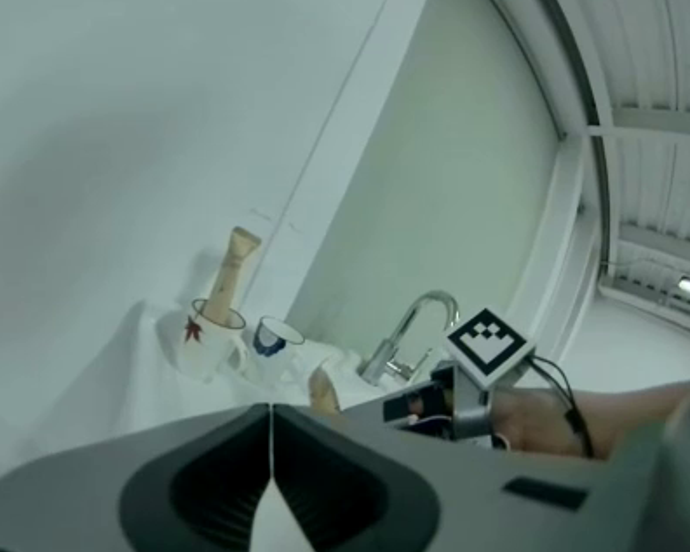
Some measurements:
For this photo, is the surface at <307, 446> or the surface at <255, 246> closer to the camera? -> surface at <307, 446>
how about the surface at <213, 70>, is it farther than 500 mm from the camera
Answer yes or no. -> no
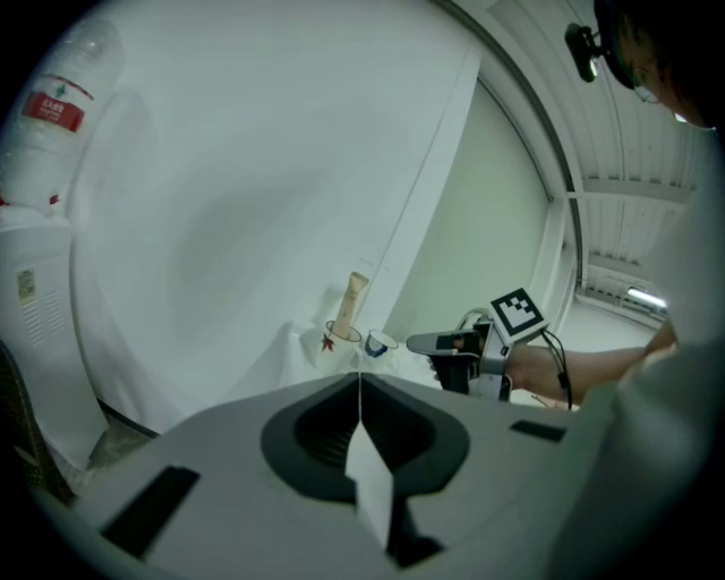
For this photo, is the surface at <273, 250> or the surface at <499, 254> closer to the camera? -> surface at <273, 250>
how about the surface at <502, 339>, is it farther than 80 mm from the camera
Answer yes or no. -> yes
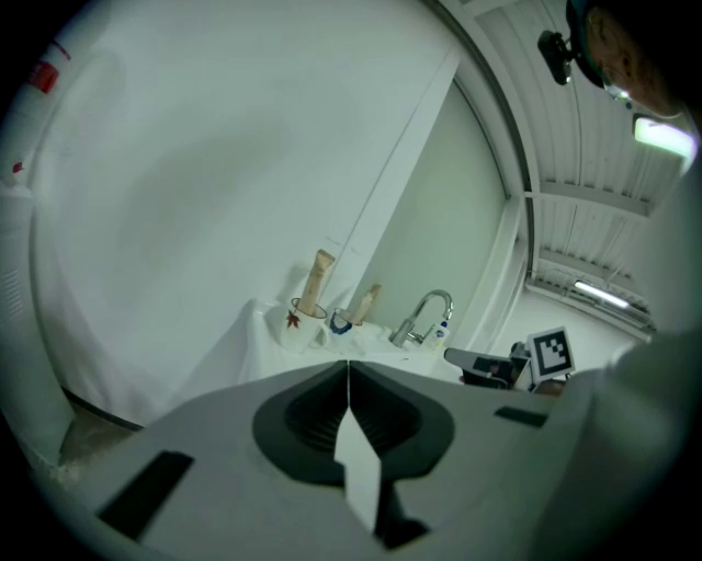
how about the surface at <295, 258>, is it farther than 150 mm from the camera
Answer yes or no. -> yes
